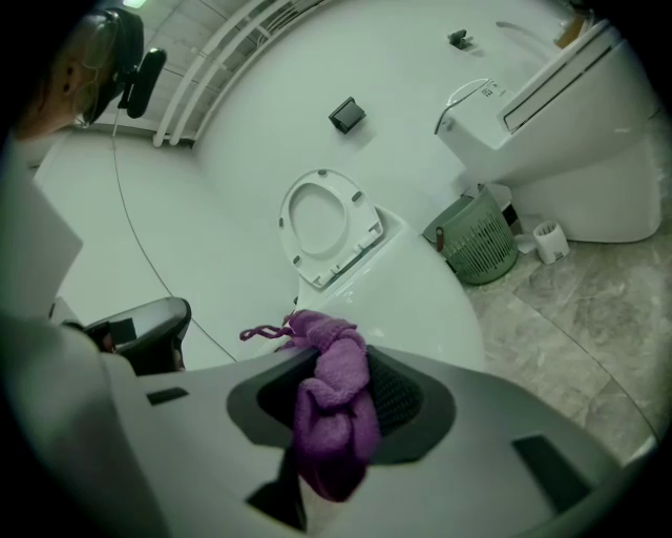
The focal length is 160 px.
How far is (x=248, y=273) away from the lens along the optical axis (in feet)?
3.171

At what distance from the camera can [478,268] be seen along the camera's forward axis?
0.490 metres

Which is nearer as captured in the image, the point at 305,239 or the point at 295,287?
the point at 305,239

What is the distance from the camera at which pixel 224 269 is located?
0.843 m

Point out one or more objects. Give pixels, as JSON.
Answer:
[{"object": "cloth", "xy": [334, 412]}, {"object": "bowl", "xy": [420, 295]}]

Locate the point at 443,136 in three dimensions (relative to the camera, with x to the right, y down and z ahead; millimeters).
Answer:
(406, -530, 460)

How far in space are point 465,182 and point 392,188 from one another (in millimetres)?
395

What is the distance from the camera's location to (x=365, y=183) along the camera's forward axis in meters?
0.800

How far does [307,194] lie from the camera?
1.964ft

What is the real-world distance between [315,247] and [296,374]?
0.507 metres

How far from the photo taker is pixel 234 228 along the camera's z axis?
3.646 ft

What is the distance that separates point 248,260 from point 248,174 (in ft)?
2.169

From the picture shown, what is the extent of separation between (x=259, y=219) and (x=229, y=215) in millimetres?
376

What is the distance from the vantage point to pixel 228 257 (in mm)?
913

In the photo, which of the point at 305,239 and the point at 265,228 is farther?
the point at 265,228

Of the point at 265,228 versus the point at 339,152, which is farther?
the point at 265,228

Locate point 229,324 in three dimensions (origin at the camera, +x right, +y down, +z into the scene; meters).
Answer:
(-0.573, 0.286, 0.677)

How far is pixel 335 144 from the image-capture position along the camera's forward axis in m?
0.789
